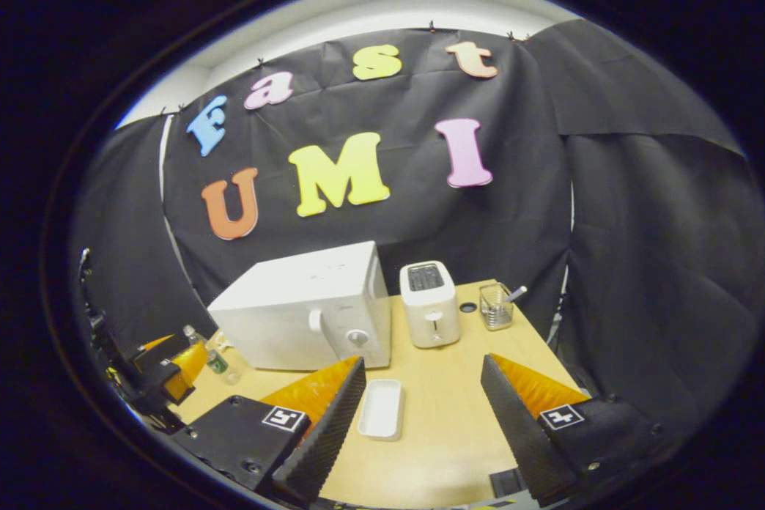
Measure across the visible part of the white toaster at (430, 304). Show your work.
True size: about 12.0 cm
Opposite edges: (403, 309), (455, 300)
Size in the image = sqrt((455 - 403)^2 + (309 - 300)^2) = 53 px
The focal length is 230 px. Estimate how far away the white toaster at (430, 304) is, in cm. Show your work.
Distance = focal length * true size / size in the image = 230 * 12.0 / 53 = 52.1 cm
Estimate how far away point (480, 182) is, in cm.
78.5
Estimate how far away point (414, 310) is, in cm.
52.1
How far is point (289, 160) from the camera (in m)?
0.722
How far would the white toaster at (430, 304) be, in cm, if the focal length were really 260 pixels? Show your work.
Distance = focal length * true size / size in the image = 260 * 12.0 / 53 = 58.9 cm
